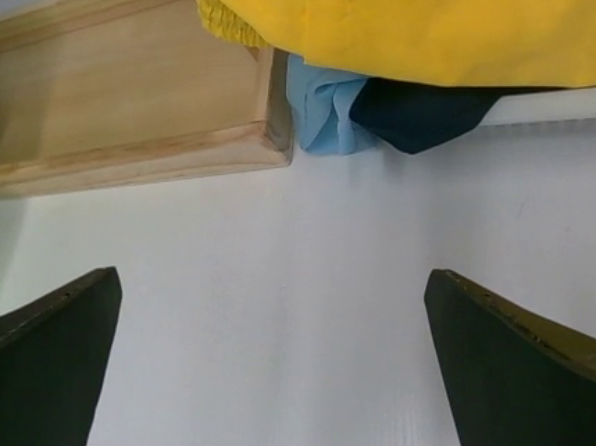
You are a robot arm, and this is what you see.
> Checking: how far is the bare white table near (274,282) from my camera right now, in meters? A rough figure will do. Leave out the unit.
0.43
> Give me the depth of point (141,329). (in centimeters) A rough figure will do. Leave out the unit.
47
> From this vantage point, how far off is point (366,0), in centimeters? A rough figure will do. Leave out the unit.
25
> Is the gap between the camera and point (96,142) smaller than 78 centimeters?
yes
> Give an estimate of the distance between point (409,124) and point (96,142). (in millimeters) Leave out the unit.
376
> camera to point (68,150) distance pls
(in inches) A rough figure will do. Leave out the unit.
23
